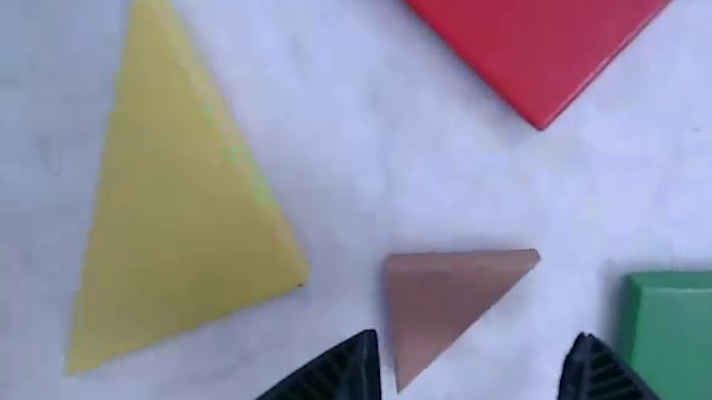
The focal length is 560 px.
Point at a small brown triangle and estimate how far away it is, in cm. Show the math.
Pixel: (438, 297)
Endpoints: (404, 252), (471, 325)
Size in the image = √((471 - 404)² + (325 - 252)²) = 99 px
True size ≈ 2.3 cm
Depth = focal length · true size / size in the image = 560 · 2.3 / 99 = 13.0 cm
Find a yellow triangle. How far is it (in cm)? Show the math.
Pixel: (175, 207)
Endpoints: (100, 171), (277, 203)
Size in the image = √((277 - 100)² + (203 - 171)²) = 180 px
True size ≈ 4.0 cm
Depth = focal length · true size / size in the image = 560 · 4.0 / 180 = 12.4 cm
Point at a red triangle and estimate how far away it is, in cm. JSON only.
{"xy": [542, 21], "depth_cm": 10.3}
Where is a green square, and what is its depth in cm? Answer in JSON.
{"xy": [706, 339], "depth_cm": 12.5}
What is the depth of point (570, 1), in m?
0.10
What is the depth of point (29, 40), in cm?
11.5
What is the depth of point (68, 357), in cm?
14.6
